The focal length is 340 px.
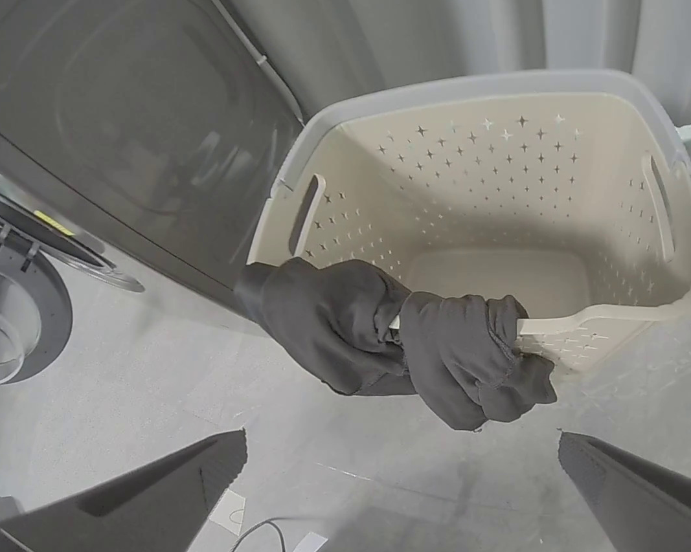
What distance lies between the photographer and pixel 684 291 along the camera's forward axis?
15.4 centimetres

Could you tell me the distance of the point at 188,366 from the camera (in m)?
0.846

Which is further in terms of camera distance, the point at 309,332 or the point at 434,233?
the point at 434,233

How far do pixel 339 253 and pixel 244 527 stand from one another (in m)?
0.589

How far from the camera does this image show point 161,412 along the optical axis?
828 millimetres

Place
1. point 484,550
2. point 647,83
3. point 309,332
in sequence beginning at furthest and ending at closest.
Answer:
point 647,83, point 484,550, point 309,332

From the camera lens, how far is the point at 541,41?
489 millimetres

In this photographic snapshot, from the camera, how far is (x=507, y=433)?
1.470 ft

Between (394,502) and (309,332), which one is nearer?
(309,332)

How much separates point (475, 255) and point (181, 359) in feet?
2.575

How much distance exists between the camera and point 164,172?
1.356ft

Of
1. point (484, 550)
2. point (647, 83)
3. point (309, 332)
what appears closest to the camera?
point (309, 332)

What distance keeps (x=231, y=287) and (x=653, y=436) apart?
68.3 cm

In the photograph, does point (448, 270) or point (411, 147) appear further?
point (448, 270)

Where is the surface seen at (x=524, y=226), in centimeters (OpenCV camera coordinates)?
(28.9, -8.1, 49.1)

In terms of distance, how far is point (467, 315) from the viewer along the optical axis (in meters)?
0.233

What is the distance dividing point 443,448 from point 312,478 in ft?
0.824

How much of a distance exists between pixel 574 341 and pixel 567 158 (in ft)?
0.765

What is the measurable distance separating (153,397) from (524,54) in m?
1.216

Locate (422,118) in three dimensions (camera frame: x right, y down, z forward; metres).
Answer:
(0.088, -0.188, 0.369)

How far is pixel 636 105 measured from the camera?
0.715 ft

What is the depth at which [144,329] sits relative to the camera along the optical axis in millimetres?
1016

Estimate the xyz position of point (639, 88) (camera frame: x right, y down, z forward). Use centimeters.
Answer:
(26.3, -17.4, 20.8)
